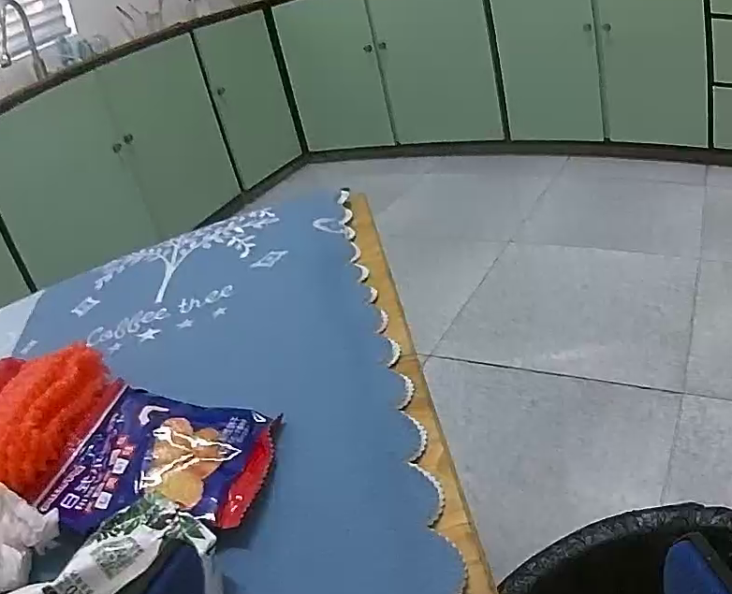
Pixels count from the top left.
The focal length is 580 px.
Operator: What distance is the surface at [395, 152] from the camera at (m)? Tell me briefly.
Robot: Somewhere near 2.31 m.
Operator: how far between the surface at [314, 170] and the surface at [257, 445]
Report lengths in m. Tell me briefly.
Robot: Close to 2.31 m.
Operator: depth from camera for the surface at [710, 378]
Report lengths in m. Answer in a sentence.
Robot: It's roughly 0.88 m from the lens.
Operator: Taking depth into account, what's the distance between the surface at [395, 152] and the surface at [710, 378] (m)? Tell me briefly.
Robot: Roughly 1.68 m.
Operator: closest to cam between the surface at [676, 208] and the surface at [314, 170]? Answer in a sentence.
Robot: That's the surface at [676, 208].
